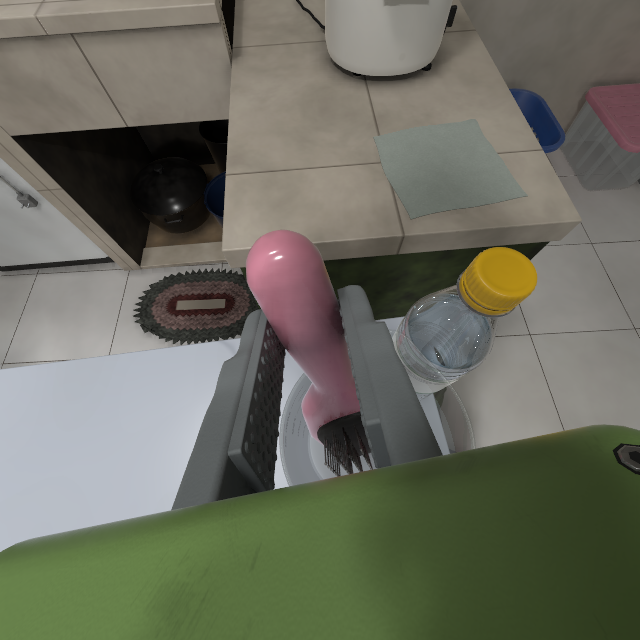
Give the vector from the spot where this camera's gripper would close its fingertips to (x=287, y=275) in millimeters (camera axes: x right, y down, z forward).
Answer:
(-5, -7, -50)

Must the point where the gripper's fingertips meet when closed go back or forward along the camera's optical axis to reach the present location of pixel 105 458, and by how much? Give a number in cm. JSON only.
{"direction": "forward", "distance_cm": 17.3}

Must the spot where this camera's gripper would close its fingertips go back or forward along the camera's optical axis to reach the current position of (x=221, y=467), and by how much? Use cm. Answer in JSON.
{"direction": "back", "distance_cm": 7.9}

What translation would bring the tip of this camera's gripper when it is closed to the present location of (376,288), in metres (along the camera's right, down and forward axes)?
(0.123, -0.058, 0.492)

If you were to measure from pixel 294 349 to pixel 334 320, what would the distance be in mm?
22

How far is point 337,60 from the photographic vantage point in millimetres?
620

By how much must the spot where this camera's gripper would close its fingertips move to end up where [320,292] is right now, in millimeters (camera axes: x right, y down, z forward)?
(5, -2, -40)

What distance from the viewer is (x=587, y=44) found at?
1.228 metres

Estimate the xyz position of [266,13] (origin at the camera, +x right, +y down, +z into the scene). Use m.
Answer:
(-0.131, -0.752, 0.747)

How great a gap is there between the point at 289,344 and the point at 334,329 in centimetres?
1.9

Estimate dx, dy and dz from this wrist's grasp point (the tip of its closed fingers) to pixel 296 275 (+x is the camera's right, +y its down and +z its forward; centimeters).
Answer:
(-0.2, -0.7, -5.0)

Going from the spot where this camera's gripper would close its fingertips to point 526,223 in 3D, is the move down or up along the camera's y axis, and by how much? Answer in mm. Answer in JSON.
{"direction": "up", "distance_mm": 141}

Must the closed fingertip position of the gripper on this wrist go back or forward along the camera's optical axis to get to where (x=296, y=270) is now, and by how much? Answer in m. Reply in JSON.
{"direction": "back", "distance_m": 0.051}

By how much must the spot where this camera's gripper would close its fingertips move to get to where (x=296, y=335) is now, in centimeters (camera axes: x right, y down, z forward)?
(-0.4, 1.4, -2.6)

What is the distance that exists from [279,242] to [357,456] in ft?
0.649

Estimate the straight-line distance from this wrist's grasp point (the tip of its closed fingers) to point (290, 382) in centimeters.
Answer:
21.8

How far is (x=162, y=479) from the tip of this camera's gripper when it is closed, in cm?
28.3

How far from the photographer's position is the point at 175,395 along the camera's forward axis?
34.4cm

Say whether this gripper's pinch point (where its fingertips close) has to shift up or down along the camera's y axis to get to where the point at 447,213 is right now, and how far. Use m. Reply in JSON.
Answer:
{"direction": "up", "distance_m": 0.161}

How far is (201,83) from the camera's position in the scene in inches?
27.33
